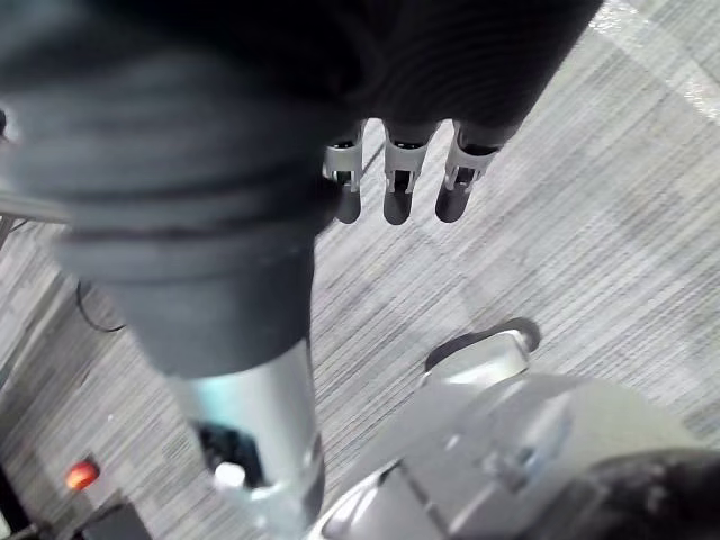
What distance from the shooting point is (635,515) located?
110 millimetres

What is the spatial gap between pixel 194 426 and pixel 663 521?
0.478ft

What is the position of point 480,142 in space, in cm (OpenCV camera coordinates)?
(4.3, -4.7, 11.3)

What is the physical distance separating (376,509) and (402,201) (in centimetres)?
16.3

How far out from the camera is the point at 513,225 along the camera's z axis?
546mm

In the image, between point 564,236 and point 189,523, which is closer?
point 564,236

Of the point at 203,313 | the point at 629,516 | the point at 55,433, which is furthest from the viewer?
the point at 55,433

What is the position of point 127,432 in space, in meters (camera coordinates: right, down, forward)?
(-0.524, 0.351, 0.796)

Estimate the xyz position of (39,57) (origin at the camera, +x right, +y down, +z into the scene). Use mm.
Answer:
(-40, -29, 42)

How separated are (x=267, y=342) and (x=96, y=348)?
3.175 ft

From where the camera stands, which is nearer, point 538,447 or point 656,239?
point 538,447

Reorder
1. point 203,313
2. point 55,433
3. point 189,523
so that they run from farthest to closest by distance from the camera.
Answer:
1. point 55,433
2. point 189,523
3. point 203,313

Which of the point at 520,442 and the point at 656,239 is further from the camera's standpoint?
the point at 656,239

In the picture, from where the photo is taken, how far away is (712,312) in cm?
47.1

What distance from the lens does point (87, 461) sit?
2.745ft

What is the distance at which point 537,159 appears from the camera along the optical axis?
21.06 inches

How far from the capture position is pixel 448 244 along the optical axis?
22.62 inches

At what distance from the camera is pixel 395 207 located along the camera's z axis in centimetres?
18.4

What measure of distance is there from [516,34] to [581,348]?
56.9 cm

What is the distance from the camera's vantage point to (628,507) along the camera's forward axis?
11.3 cm

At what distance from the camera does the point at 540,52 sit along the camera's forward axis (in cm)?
7.6

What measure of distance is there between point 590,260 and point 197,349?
595 mm

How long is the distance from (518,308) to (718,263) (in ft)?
0.89
